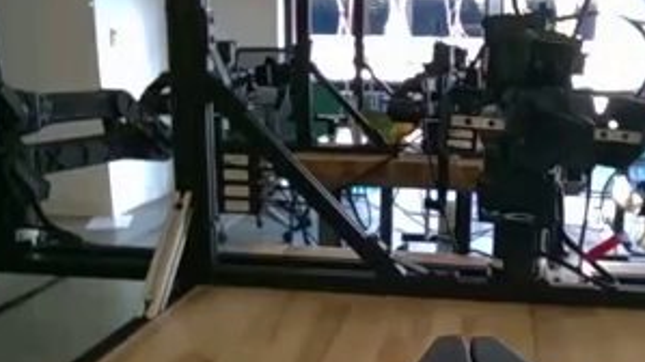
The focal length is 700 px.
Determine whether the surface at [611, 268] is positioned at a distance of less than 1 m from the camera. yes
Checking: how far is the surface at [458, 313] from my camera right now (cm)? Roughly 71.2 cm from the viewpoint.
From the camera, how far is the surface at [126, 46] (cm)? Roughly 418.0 cm.
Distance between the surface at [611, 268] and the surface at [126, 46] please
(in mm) approx 3754 mm
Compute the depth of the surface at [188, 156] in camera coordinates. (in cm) The depth is 80.1 cm.
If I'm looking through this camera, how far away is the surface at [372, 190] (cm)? That's 187.1 cm.
